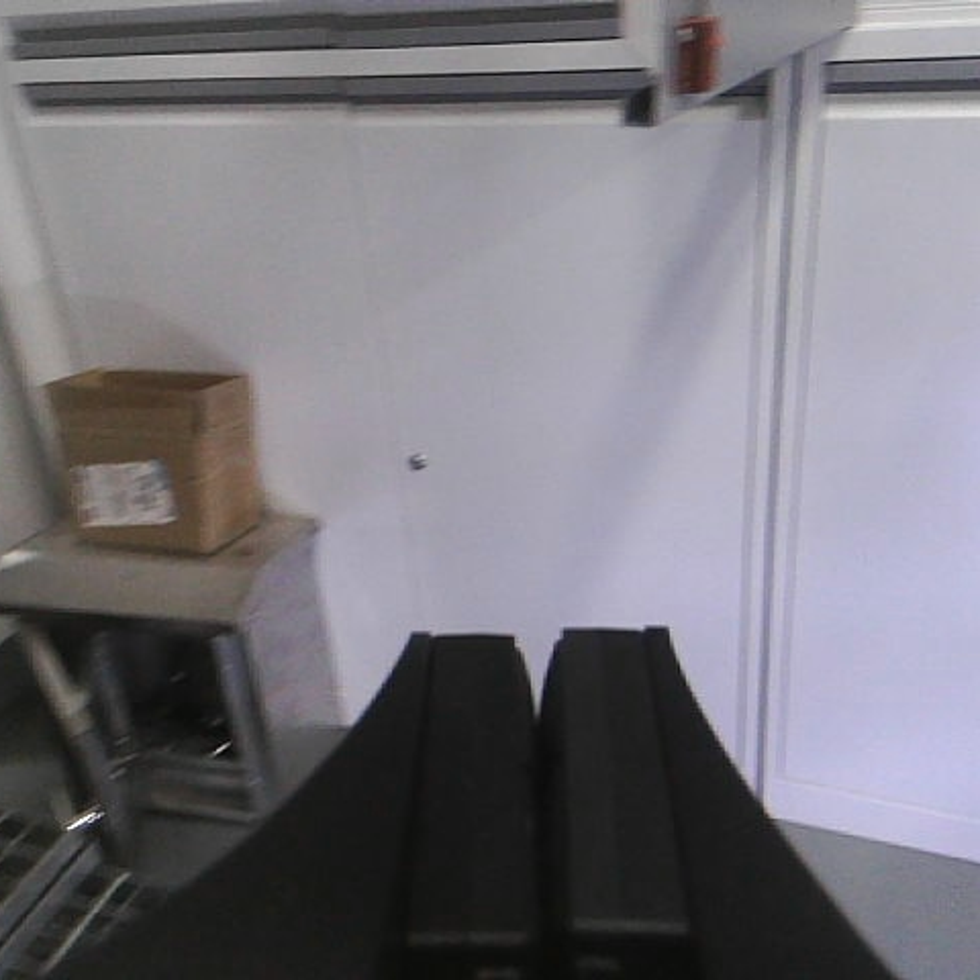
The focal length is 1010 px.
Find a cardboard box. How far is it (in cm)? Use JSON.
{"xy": [162, 474], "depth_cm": 130.0}
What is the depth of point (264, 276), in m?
1.266
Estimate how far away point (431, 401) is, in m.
1.256
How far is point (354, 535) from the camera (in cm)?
141.5
